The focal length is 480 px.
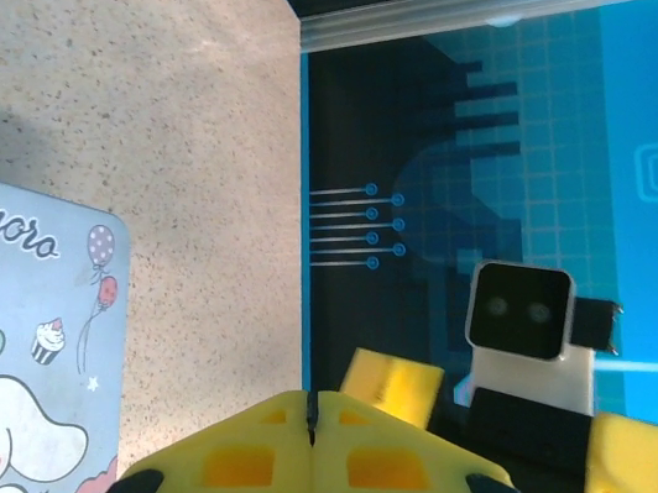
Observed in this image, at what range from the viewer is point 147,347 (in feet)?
1.112

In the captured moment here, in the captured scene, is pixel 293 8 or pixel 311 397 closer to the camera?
pixel 311 397

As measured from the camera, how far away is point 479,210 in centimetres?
69.0

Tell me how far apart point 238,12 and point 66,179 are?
32.0 centimetres

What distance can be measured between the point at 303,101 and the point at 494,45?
289 mm

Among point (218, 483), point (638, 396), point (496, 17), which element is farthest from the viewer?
point (496, 17)

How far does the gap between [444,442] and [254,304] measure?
0.460 metres

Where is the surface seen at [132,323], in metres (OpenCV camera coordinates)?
(-0.135, 0.053, 0.325)

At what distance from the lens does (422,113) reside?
2.373 ft

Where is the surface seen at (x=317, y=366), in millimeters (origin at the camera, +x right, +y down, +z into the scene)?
(-18, 182, 731)

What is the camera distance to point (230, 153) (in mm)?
476

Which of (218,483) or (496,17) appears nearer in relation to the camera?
(218,483)

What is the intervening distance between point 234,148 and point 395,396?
38.2 centimetres

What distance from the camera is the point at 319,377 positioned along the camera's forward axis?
72.9 cm

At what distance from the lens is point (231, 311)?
0.467 meters

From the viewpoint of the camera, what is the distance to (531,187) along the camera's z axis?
674 mm

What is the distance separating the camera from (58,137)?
0.266m

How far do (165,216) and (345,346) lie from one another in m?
0.427

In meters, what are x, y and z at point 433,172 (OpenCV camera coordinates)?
(0.152, -0.109, 0.712)

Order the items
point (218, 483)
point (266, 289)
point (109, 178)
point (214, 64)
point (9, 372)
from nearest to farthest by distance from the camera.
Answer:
point (218, 483) < point (9, 372) < point (109, 178) < point (214, 64) < point (266, 289)

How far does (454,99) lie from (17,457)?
2.264 ft

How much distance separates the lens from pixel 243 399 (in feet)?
1.590

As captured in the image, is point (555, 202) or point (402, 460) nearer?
point (402, 460)
